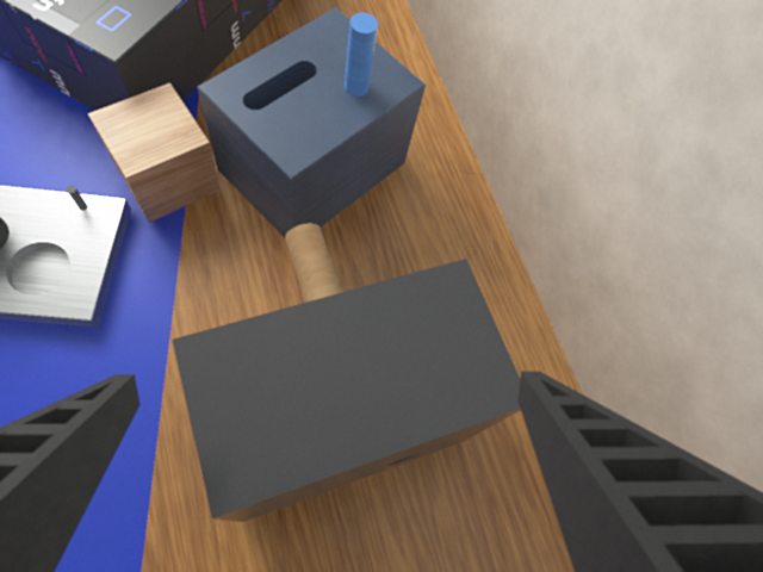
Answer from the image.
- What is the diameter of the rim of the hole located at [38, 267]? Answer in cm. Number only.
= 3.3
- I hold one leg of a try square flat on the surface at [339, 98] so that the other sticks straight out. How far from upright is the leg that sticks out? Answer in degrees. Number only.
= 0
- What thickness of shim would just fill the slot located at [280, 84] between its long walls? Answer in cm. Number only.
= 1.3
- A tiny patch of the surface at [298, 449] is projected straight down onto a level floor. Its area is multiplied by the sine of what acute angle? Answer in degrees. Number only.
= 90
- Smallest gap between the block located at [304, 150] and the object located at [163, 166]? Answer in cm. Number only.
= 0.5
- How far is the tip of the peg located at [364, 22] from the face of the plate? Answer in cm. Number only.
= 4.3
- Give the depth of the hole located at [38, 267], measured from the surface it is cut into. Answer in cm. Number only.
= 0.7
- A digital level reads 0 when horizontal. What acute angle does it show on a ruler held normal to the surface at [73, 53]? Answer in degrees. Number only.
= 0
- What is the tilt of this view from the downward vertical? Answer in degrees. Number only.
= 25
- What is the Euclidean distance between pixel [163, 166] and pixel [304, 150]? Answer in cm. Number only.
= 8.4
